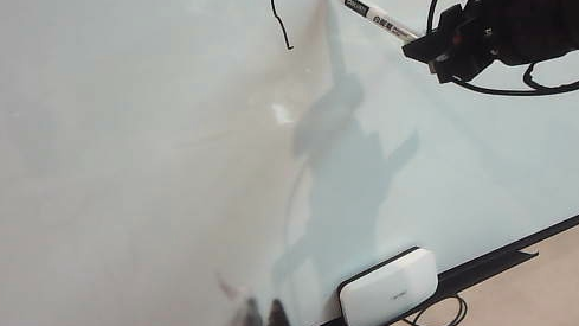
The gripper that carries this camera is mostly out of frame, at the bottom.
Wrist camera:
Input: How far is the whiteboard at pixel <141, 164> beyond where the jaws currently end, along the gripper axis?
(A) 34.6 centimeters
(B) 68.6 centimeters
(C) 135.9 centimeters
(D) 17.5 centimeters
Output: (A)
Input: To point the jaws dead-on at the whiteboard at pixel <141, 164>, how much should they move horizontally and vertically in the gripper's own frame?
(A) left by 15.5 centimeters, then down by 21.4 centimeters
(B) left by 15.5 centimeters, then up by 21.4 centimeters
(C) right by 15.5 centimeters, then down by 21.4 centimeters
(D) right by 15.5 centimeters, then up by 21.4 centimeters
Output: (A)
